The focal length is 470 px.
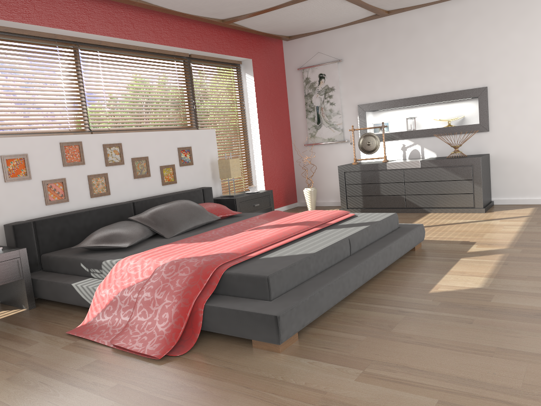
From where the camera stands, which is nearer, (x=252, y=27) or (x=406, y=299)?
(x=406, y=299)

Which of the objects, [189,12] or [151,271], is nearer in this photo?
[151,271]

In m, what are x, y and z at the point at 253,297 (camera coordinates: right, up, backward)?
(-0.08, -0.48, -2.37)

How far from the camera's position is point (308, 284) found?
2524 millimetres

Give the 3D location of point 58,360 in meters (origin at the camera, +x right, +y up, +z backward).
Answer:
(-1.05, -0.78, -2.32)

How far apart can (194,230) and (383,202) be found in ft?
8.88

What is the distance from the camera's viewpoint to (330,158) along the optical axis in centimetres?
665

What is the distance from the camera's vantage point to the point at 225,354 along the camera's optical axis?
2.19m

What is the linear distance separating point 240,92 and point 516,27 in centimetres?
333

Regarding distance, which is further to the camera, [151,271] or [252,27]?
[252,27]

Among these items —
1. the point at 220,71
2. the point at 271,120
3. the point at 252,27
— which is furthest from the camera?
the point at 271,120

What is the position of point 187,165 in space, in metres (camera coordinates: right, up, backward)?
(-0.89, 0.41, -5.05)

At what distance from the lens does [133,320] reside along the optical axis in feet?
8.19

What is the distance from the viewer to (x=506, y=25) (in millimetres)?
5172

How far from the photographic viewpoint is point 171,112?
17.5ft

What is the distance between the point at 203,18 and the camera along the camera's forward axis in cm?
500

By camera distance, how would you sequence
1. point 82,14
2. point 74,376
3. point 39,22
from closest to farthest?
point 74,376 < point 39,22 < point 82,14

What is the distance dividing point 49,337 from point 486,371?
224 centimetres

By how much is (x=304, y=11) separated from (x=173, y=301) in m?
3.81

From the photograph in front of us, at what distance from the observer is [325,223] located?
348 centimetres

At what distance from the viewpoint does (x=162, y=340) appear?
2286 millimetres

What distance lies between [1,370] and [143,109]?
3.28m

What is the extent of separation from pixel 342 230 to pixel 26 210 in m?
2.42
